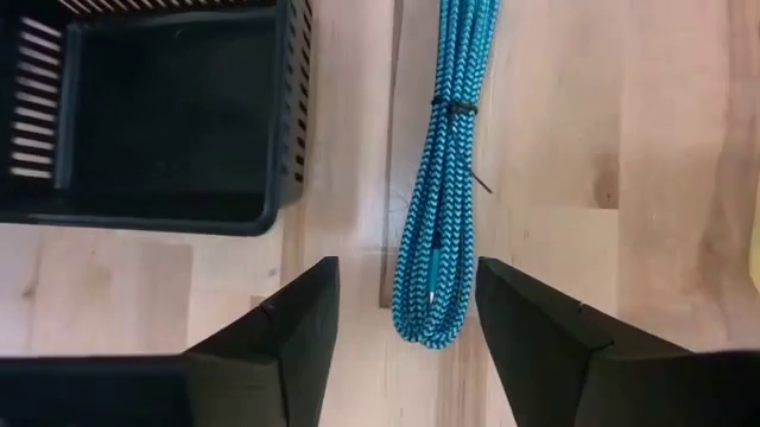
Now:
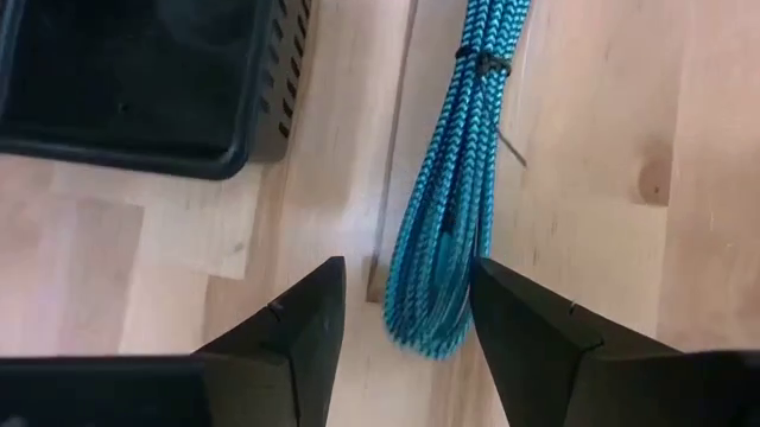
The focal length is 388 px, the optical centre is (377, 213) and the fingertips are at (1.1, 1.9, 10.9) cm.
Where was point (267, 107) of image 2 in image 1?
[286, 169]
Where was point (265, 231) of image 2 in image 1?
[292, 257]
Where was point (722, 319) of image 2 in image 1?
[671, 299]
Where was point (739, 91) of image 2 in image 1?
[671, 107]
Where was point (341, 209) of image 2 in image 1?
[351, 231]
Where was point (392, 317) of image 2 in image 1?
[400, 318]
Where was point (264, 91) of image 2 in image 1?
[283, 159]
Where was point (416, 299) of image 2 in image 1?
[416, 304]
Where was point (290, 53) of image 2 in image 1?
[297, 117]
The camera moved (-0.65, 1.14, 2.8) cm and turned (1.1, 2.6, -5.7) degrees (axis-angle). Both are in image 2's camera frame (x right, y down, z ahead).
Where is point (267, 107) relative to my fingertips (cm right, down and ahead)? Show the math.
In image 1: (286, 169)
Lens distortion: small
Without the rotation = (286, 169) rotated by (-1.1, -2.6, 5.7) degrees = (272, 166)
Disparity in y = 166 - 107 = 59 px
Pixels from centre = 166 - 213 = -47 px
Depth = (focal length · move down - pixels from centre · move ahead) / disparity = (388 · 1.14 - (-47) · 2.8) / 59 = (442.32 - (-131.6)) / 59 = 573.92 / 59 = 9.7 cm
Right of the camera = (x - centre x) · depth / focal length = (267 - 377) · 9.7 / 388 = -2.8 cm
Down from the camera = (y - centre y) · depth / focal length = (107 - 213) · 9.7 / 388 = -2.6 cm
Offset = (right, down, depth) - fingertips = (-2.8, -2.6, 9.7) - (1.1, 1.9, 10.9) = (-3.9, -4.5, -1.2) cm
Between the fingers? no
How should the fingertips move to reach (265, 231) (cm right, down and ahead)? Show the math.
In image 1: (292, 257)
Lens distortion: small
Without the rotation = (292, 257) rotated by (-1.1, -2.6, 5.7) degrees = (269, 255)
Disparity in y = 255 - 231 = 24 px
Pixels from centre = 255 - 213 = 42 px
Depth = (focal length · move down - pixels from centre · move ahead) / disparity = (388 · 1.14 - 42 · 2.8) / 24 = (442.32 - 117.6) / 24 = 324.72 / 24 = 13.5 cm
Right of the camera = (x - centre x) · depth / focal length = (265 - 377) · 13.5 / 388 = -3.9 cm
Down from the camera = (y - centre y) · depth / focal length = (231 - 213) · 13.5 / 388 = 0.6 cm
Offset = (right, down, depth) - fingertips = (-3.9, 0.6, 13.5) - (1.1, 1.9, 10.9) = (-5.0, -1.3, 2.6) cm
Between the fingers? no
